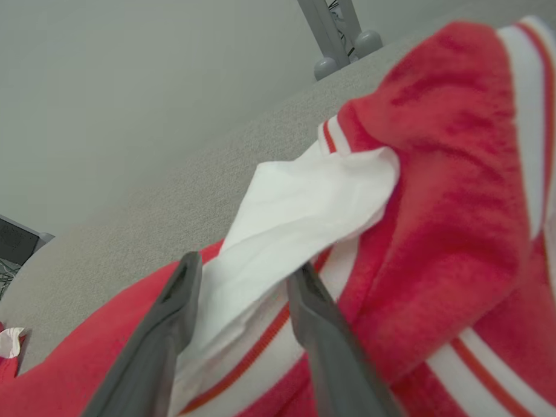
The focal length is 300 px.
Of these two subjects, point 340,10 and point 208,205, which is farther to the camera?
point 340,10

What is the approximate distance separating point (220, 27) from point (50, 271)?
0.446m

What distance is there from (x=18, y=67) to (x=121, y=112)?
7.34 inches

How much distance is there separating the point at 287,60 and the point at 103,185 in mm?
536

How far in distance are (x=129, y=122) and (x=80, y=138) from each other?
5.14 inches

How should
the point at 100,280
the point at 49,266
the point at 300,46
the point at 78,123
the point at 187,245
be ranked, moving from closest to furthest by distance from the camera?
the point at 187,245
the point at 100,280
the point at 49,266
the point at 300,46
the point at 78,123

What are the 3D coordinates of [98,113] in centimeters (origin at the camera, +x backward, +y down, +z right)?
(-54.5, -18.9, -35.4)

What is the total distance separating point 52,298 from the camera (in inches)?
12.86

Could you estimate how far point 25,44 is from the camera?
433 millimetres

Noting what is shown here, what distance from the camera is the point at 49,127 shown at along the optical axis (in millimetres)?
562

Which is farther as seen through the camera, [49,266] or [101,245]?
[49,266]

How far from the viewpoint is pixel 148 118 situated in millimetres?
561

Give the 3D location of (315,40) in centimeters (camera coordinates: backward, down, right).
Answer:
(-47.7, -26.5, 5.9)

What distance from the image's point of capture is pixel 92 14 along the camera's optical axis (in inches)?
16.23

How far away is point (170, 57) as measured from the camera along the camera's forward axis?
1.556 ft

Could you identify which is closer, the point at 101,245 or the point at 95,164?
the point at 101,245

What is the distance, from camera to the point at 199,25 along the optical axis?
0.439 m

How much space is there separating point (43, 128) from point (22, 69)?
131mm

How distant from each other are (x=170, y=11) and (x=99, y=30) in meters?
0.121

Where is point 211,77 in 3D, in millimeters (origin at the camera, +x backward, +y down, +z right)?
(-506, -229, -115)

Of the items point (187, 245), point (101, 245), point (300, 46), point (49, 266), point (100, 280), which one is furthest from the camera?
point (300, 46)

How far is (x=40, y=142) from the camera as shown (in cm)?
58.6

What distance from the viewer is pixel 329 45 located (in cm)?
48.6
